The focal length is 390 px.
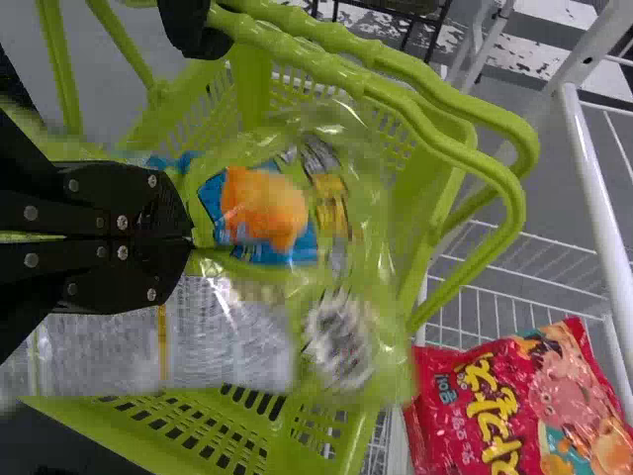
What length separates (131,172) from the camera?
134 millimetres

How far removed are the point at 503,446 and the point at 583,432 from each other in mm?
82

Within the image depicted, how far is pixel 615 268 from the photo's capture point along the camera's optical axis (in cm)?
18.5

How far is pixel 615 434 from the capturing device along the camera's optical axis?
36.7cm

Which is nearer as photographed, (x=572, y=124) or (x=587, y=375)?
(x=572, y=124)

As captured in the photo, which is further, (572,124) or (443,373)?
(443,373)

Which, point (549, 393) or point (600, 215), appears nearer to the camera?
point (600, 215)

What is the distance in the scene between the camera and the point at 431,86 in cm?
17.3

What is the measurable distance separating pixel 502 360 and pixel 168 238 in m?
0.356

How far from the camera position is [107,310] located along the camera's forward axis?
0.401 ft

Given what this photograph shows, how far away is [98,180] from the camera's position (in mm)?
120

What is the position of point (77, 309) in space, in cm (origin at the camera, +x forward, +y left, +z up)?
(11.4, 7.2, -2.2)

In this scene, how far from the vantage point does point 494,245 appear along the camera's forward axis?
19.5cm

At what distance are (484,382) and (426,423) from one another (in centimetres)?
6.9

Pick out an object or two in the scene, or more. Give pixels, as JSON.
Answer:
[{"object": "green basket", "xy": [204, 429]}, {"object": "Gkobukchip", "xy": [341, 192]}]

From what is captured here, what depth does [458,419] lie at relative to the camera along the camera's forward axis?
0.360 meters

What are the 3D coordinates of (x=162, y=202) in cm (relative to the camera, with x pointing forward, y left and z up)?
(15.3, 6.2, 1.3)

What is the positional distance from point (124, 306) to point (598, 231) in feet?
0.729
